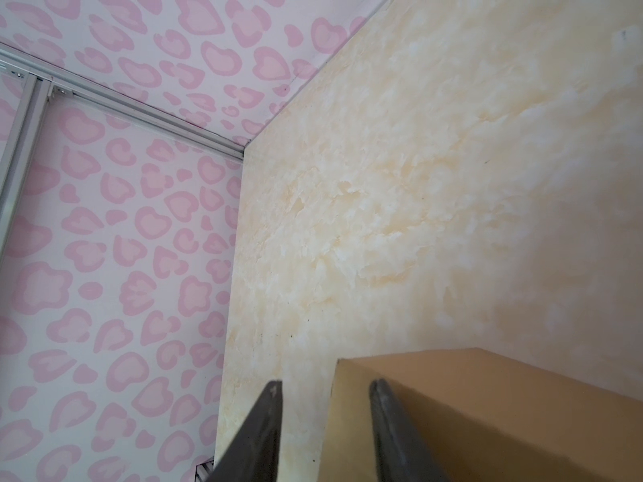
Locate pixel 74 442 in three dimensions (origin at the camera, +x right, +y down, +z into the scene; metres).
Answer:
(-0.454, 0.347, 0.502)

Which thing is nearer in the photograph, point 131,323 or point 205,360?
point 131,323

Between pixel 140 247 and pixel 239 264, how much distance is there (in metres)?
0.221

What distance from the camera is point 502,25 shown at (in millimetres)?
236

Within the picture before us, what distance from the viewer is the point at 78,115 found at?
57.1cm

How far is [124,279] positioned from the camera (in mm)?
583

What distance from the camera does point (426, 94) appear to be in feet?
0.940

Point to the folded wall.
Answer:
(527, 409)

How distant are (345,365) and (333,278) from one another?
0.247 metres

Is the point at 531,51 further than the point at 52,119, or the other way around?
the point at 52,119

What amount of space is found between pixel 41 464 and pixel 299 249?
57.2cm

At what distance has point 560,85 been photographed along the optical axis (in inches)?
7.70

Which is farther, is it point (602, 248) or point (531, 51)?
point (531, 51)

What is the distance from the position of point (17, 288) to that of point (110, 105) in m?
0.376

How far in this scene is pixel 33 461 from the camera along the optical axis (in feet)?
1.533

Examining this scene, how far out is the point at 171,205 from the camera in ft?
2.160

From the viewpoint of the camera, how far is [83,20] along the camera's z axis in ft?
1.473

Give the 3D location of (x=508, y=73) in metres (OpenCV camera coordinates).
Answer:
(0.157, -0.132, 0.225)
